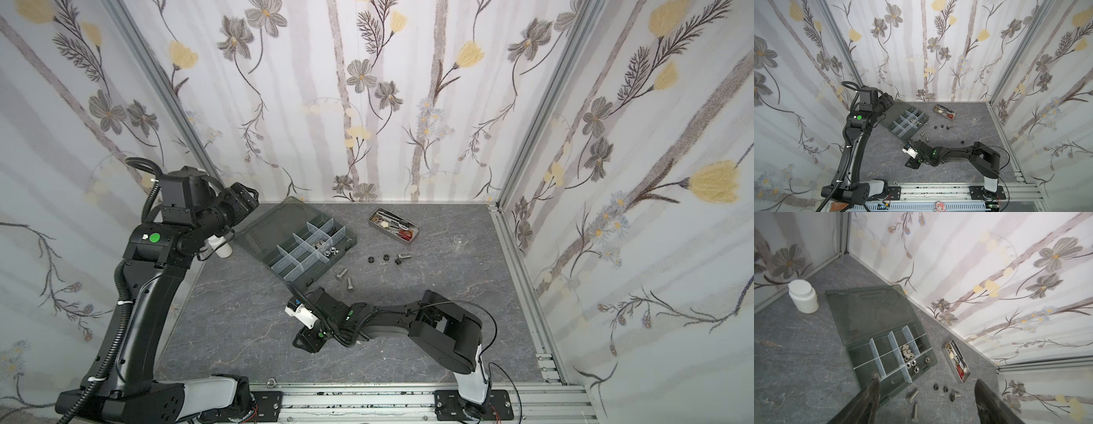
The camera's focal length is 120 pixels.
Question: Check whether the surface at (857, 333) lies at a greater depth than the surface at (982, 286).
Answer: no

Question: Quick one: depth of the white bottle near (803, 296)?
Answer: The range from the camera to the white bottle near (803, 296) is 0.302 m.

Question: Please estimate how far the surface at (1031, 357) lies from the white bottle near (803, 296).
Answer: The vector from the surface at (1031, 357) to the white bottle near (803, 296) has a length of 1.114 m.

